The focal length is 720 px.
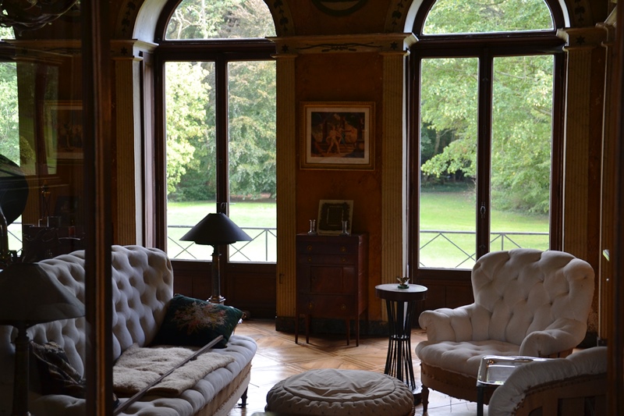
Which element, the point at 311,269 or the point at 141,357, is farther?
the point at 311,269

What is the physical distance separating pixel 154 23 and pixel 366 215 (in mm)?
3111

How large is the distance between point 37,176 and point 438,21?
6.12 metres

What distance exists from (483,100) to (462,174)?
2.50ft

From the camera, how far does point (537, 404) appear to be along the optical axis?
2213mm

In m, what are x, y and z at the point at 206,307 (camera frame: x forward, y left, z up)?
(4.79, 0.70, -0.66)

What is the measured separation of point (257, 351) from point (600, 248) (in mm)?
3231

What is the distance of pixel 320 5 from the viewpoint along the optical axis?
7.04 m

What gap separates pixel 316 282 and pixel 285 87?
1.98 metres

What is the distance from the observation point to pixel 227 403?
4.24m

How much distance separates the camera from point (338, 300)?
671 centimetres

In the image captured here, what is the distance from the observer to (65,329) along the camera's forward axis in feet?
5.46

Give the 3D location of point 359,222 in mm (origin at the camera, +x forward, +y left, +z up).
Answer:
(7113, -473, -139)

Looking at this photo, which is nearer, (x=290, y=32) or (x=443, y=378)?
(x=443, y=378)

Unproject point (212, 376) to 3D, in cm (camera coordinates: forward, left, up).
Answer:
(400, 55, -94)

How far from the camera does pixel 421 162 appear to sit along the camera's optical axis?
24.3 ft

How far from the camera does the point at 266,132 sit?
7684 mm

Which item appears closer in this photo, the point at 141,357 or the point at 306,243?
the point at 141,357

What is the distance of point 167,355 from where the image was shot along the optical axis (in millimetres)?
4211

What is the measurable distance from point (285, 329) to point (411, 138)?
7.66ft

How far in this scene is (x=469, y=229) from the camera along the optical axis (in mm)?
7285
